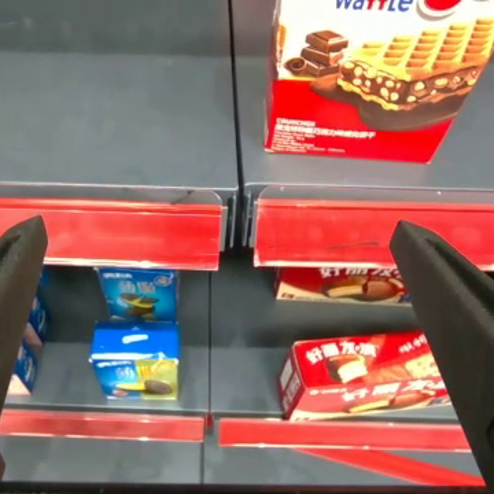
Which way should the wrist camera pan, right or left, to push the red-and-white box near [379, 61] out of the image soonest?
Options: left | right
left
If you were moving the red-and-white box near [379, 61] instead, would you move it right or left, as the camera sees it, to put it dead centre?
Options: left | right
left
